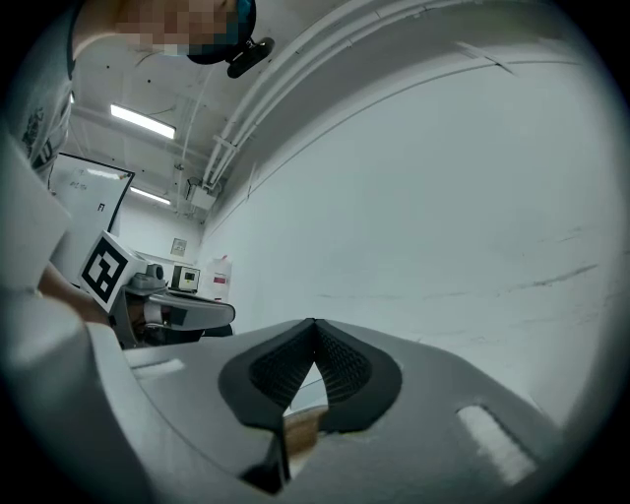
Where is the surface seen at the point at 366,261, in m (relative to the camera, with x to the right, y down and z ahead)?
(0.181, 0.045, 0.516)

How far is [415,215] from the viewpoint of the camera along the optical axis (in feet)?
1.426

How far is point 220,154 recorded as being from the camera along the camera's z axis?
207.2 cm

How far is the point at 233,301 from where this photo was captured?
1.193 metres

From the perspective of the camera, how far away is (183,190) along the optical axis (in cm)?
277.6

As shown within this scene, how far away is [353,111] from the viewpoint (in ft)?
2.515

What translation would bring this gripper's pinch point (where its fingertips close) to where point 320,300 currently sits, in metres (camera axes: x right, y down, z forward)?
(0.025, 0.164, 0.496)

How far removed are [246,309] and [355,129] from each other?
1.397 m

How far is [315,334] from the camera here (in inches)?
3.97

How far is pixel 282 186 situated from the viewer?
42.96 inches

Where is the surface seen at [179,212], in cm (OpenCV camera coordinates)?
(-406.1, -109.5, 345.9)

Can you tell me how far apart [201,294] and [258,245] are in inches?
33.45

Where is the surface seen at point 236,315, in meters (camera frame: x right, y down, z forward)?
(-0.663, 0.558, 1.101)

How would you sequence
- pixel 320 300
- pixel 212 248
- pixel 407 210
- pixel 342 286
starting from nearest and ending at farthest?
pixel 407 210
pixel 342 286
pixel 320 300
pixel 212 248

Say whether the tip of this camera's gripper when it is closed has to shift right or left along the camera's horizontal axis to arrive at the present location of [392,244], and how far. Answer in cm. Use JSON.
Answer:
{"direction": "right", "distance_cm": 26.3}

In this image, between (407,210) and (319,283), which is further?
(319,283)

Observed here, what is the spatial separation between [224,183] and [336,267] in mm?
3559

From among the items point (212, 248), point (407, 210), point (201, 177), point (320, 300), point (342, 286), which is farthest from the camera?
point (201, 177)

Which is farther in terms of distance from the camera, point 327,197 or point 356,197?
point 327,197

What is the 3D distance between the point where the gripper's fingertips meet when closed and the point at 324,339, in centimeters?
2.0

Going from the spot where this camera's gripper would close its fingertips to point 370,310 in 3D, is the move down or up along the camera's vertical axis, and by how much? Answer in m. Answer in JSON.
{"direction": "down", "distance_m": 0.153}

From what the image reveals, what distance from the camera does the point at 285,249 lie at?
0.848 m

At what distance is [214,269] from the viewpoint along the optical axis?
1304 millimetres

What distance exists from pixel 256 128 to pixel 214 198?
168.3 centimetres

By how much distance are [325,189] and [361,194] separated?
22.8 cm

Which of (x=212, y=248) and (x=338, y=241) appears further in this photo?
(x=212, y=248)

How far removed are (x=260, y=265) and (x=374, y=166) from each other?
2.984 feet
